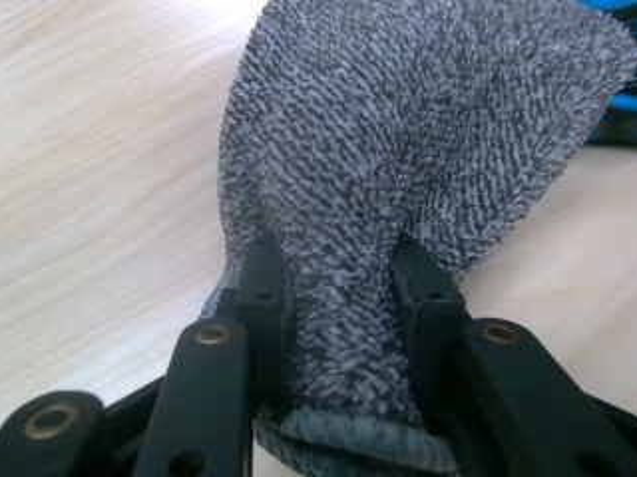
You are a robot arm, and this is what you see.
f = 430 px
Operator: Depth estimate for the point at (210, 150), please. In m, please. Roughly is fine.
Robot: The camera is 0.19 m from the point at (210, 150).
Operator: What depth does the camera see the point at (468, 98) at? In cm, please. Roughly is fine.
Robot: It's about 11 cm away.
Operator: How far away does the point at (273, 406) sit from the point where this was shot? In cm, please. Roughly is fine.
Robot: About 8 cm.
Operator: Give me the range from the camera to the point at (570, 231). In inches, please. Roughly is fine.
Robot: Roughly 7 in from the viewpoint.
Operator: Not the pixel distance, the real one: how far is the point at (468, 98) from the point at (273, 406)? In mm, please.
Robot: That's roughly 82 mm.
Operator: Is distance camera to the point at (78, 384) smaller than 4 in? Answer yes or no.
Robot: no
